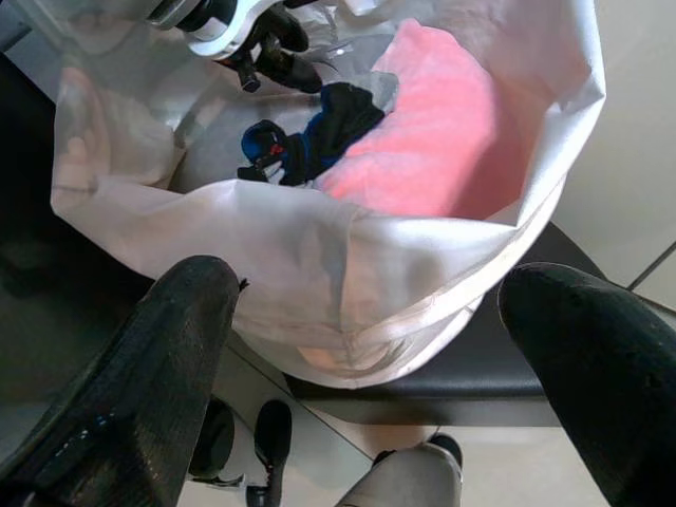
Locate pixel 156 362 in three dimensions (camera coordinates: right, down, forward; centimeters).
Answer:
(-2.7, 1.7, 6.3)

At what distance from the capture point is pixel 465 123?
1.234 feet

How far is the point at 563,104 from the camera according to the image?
24.6cm

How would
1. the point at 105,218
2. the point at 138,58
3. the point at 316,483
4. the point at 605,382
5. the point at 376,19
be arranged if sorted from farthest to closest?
1. the point at 316,483
2. the point at 376,19
3. the point at 138,58
4. the point at 105,218
5. the point at 605,382

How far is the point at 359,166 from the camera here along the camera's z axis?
0.378 metres

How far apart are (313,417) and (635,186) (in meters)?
0.606

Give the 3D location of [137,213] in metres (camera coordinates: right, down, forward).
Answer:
(-0.117, -0.021, 0.250)

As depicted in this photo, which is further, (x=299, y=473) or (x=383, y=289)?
(x=299, y=473)

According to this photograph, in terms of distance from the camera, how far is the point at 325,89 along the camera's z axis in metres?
0.407

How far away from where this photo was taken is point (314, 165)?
0.387 metres

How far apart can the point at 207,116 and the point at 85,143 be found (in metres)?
0.158

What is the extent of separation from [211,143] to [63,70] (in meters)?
0.133

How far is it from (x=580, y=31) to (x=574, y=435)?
0.247 metres

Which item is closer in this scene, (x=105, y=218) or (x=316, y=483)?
(x=105, y=218)

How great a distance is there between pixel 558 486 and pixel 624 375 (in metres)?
0.722

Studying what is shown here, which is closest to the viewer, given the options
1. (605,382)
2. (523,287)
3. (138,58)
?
(605,382)

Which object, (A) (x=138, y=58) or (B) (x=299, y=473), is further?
(B) (x=299, y=473)

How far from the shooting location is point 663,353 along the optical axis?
0.061 meters

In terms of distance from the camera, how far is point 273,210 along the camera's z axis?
24.7 centimetres

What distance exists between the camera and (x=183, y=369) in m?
0.072

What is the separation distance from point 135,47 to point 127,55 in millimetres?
11

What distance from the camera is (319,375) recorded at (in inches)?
16.12

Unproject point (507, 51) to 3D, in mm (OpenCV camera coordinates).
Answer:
(158, -183, 386)
